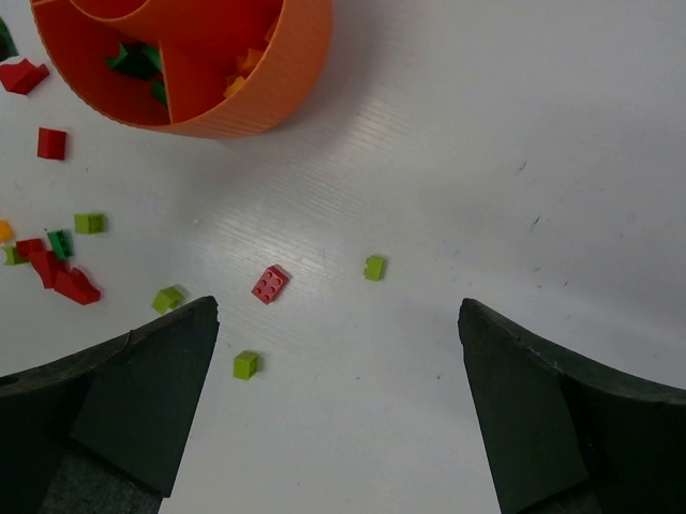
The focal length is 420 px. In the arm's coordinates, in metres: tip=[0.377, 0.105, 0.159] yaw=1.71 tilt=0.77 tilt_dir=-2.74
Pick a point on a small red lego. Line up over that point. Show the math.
Small red lego: at (268, 288)
Where the gripper would land: (399, 253)
Error right in the image ≈ -0.095 m
Error up in the image ≈ -0.028 m
Image right, in the arm's axes = (cos(yaw), sin(yaw)) = (cos(1.71), sin(1.71)) = (-0.139, 0.990)
Image up, in the arm's axes = (-sin(yaw), cos(yaw)) = (-0.990, -0.139)
Move = error right * image right + error up * image up = -0.095 * (-0.139, 0.990) + (-0.028) * (-0.990, -0.139) = (0.041, -0.090) m
Target = tip + move = (0.377, 0.105) + (0.041, -0.090) = (0.418, 0.015) m
Distance to move = sqrt(0.041^2 + (-0.090)^2) = 0.099 m
Lined up before moving (within 0.02 m)? 0.099 >= 0.02, so no
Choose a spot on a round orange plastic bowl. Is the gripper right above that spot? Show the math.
Round orange plastic bowl: at (200, 36)
Where the gripper would land: (399, 253)
Error right in the image ≈ -0.093 m
Error up in the image ≈ 0.121 m
Image right, in the arm's axes = (cos(yaw), sin(yaw)) = (cos(1.71), sin(1.71)) = (-0.139, 0.990)
Image up, in the arm's axes = (-sin(yaw), cos(yaw)) = (-0.990, -0.139)
Move = error right * image right + error up * image up = -0.093 * (-0.139, 0.990) + 0.121 * (-0.990, -0.139) = (-0.107, -0.109) m
Target = tip + move = (0.377, 0.105) + (-0.107, -0.109) = (0.270, -0.004) m
Distance to move = sqrt((-0.107)^2 + (-0.109)^2) = 0.153 m
Lined up (within 0.02 m)? 0.153 >= 0.02, so no
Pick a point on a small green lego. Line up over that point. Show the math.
Small green lego: at (247, 363)
Where the gripper would land: (399, 253)
Error right in the image ≈ -0.112 m
Error up in the image ≈ -0.086 m
Image right, in the arm's axes = (cos(yaw), sin(yaw)) = (cos(1.71), sin(1.71)) = (-0.139, 0.990)
Image up, in the arm's axes = (-sin(yaw), cos(yaw)) = (-0.990, -0.139)
Move = error right * image right + error up * image up = -0.112 * (-0.139, 0.990) + (-0.086) * (-0.990, -0.139) = (0.101, -0.099) m
Target = tip + move = (0.377, 0.105) + (0.101, -0.099) = (0.478, 0.006) m
Distance to move = sqrt(0.101^2 + (-0.099)^2) = 0.141 m
Lined up before moving (within 0.02 m)? 0.141 >= 0.02, so no
